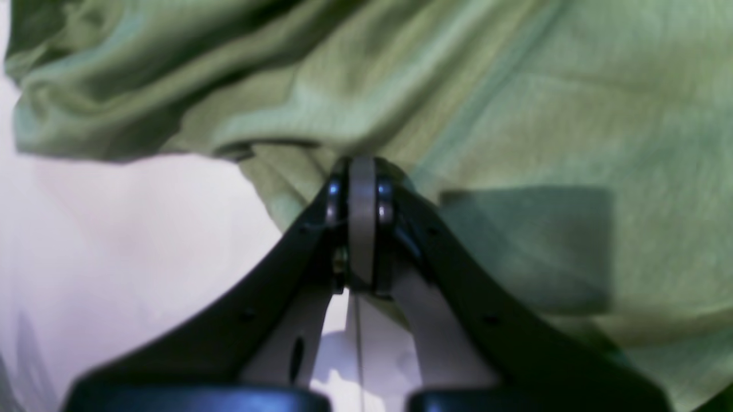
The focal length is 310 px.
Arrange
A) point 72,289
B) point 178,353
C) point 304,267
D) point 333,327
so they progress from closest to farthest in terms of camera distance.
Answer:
point 178,353 → point 304,267 → point 333,327 → point 72,289

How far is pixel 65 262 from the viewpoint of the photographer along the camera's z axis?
6.94 inches

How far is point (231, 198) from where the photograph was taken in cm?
13.4

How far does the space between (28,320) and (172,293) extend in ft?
0.438

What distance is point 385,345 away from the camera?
121 mm

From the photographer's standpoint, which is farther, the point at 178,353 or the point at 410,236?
the point at 410,236

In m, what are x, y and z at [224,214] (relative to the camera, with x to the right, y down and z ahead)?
(-0.063, 0.003, 0.138)

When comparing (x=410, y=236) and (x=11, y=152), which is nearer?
(x=410, y=236)

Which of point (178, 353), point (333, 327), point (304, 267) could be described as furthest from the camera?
point (333, 327)

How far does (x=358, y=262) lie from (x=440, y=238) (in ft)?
0.087

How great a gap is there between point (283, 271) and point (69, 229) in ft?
0.589

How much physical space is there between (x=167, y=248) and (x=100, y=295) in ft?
0.201

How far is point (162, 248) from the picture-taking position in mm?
151

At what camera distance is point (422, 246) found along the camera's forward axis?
0.252ft

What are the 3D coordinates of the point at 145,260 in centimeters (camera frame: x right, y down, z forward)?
(-11.1, 2.7, 15.6)

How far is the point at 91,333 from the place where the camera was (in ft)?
0.584

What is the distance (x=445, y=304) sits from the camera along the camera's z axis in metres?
0.062

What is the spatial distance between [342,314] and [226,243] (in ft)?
0.199

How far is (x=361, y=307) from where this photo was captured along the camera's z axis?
0.402 feet

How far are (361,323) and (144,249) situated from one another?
11.6cm

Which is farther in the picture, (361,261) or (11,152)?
(11,152)

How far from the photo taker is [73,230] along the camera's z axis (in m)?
0.170

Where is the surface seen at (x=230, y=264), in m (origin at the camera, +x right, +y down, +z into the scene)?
(-0.061, 0.026, 0.140)
